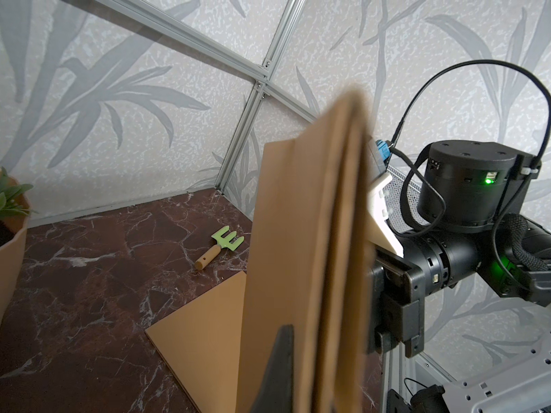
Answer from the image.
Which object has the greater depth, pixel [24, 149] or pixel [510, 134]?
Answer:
pixel [510, 134]
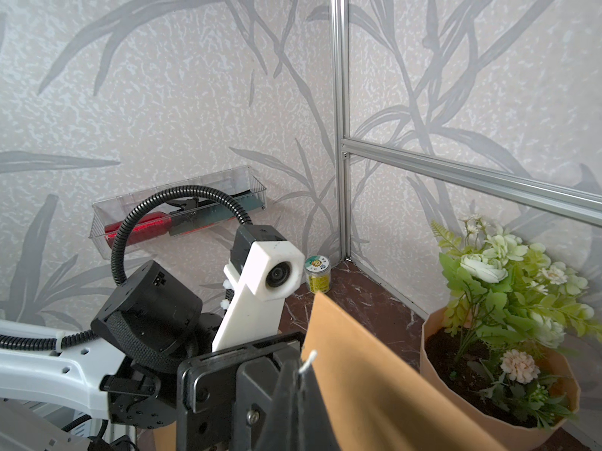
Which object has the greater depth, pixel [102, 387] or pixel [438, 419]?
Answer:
pixel [102, 387]
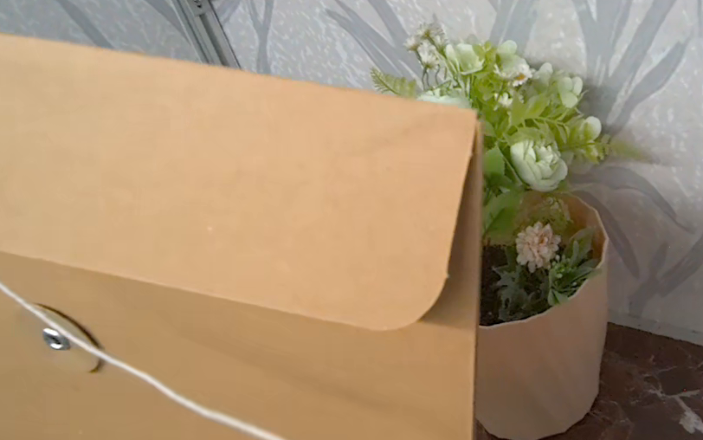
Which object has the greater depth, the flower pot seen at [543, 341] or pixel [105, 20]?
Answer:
pixel [105, 20]
